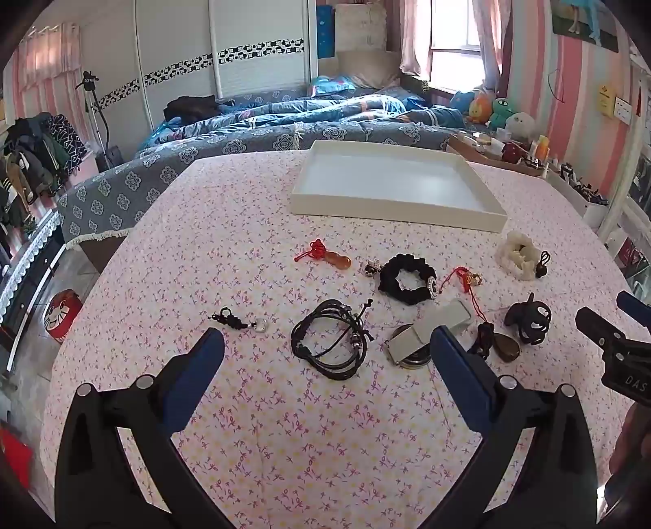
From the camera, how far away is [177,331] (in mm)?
219

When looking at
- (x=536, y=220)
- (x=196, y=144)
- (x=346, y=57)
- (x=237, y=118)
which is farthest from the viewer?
(x=346, y=57)

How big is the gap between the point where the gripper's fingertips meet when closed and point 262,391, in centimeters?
10.4

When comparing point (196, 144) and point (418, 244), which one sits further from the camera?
point (196, 144)

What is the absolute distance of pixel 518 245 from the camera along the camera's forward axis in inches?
10.84

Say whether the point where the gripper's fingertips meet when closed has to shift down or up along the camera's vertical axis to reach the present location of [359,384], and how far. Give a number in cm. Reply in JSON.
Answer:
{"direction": "down", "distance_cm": 6.8}

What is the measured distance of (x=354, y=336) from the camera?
207 millimetres

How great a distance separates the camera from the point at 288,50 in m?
1.872

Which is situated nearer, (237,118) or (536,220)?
(536,220)

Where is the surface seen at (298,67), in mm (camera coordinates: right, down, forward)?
(-269, -1963, 2021)

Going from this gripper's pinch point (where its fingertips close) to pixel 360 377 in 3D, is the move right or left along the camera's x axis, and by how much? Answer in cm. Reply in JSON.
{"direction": "right", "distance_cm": 3.0}

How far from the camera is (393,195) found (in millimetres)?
391

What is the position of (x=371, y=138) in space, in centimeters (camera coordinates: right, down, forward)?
(16.1, -41.8, 78.8)

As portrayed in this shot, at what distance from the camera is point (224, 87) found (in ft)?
6.723

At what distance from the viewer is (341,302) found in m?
0.248

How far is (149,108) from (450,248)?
328.4cm

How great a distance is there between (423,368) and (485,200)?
1.105ft

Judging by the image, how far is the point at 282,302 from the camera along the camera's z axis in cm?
24.8

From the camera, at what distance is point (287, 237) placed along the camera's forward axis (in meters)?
0.319

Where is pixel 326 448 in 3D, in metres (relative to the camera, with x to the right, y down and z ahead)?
(0.001, 0.141, 0.149)

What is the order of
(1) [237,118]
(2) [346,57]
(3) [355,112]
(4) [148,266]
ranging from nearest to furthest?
(4) [148,266] → (3) [355,112] → (1) [237,118] → (2) [346,57]

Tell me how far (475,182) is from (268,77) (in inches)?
100.12

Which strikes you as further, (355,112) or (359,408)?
(355,112)

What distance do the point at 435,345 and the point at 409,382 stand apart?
4.20 inches

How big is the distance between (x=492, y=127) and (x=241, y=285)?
1427 millimetres

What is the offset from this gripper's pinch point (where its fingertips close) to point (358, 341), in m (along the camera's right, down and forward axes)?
(0.029, 0.035, 0.074)

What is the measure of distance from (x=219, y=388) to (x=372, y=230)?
0.259m
